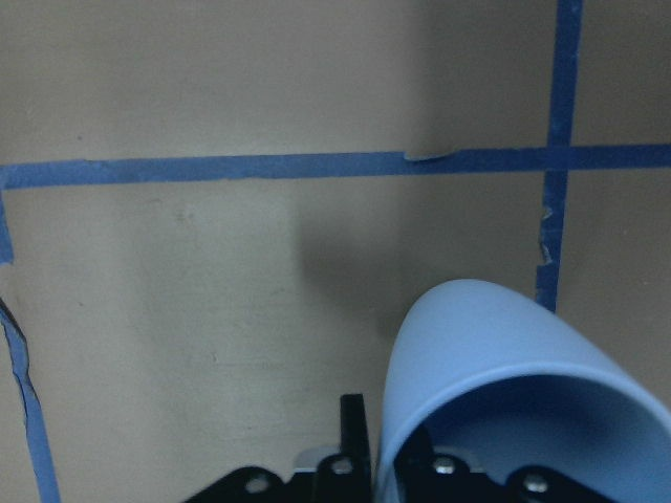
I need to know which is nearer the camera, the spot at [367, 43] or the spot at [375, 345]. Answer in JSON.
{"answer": "spot at [367, 43]"}
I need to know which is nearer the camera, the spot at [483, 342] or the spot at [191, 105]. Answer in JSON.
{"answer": "spot at [483, 342]"}
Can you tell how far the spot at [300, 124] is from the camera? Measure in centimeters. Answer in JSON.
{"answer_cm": 19.9}
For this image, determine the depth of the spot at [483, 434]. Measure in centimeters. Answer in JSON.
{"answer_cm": 18.9}
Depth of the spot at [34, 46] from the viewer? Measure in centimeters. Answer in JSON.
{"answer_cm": 19.0}
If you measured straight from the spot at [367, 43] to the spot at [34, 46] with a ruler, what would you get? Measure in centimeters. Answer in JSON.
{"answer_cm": 13.1}
